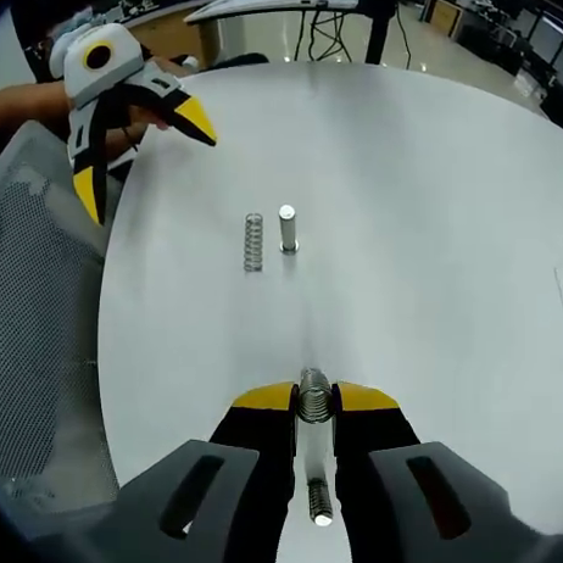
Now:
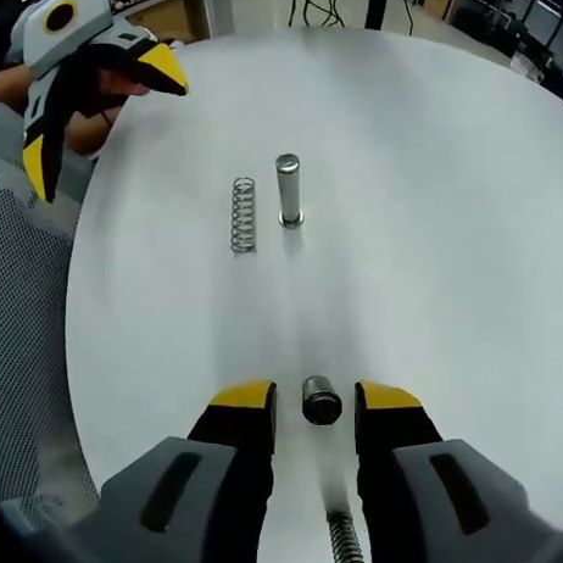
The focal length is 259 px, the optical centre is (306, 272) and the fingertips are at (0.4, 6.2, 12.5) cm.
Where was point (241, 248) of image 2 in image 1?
[250, 268]
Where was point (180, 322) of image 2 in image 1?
[202, 326]
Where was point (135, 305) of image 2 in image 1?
[164, 310]
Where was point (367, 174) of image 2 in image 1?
[352, 210]
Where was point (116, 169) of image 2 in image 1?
[144, 191]
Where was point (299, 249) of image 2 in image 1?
[295, 271]
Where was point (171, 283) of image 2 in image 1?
[194, 293]
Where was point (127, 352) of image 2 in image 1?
[155, 352]
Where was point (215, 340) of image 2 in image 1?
[228, 343]
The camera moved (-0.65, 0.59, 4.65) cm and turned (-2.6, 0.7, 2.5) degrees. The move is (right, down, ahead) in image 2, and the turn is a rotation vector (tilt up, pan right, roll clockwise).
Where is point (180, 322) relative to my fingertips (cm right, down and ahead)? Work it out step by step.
Same point in image 1: (202, 326)
Lens distortion: too large to triangulate
Depth by eye ~ 15.0 cm
Right of the camera ~ -8.0 cm
Down from the camera ~ 3.2 cm
Offset = (right, down, depth) - fingertips = (-8.0, 3.2, 15.0) - (0.4, 6.2, 12.5) = (-8.4, -3.0, 2.5) cm
If I closed now, would that point be between the fingertips? no
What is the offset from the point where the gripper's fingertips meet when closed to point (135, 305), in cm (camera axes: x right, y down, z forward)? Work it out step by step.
Same point in image 1: (164, 310)
Lens distortion: too large to triangulate
Depth by eye ~ 15.2 cm
Right of the camera ~ -12.0 cm
Down from the camera ~ 2.3 cm
Offset = (right, down, depth) - fingertips = (-12.0, 2.3, 15.2) - (0.4, 6.2, 12.5) = (-12.4, -3.9, 2.7) cm
If I closed now, would that point be between the fingertips? no
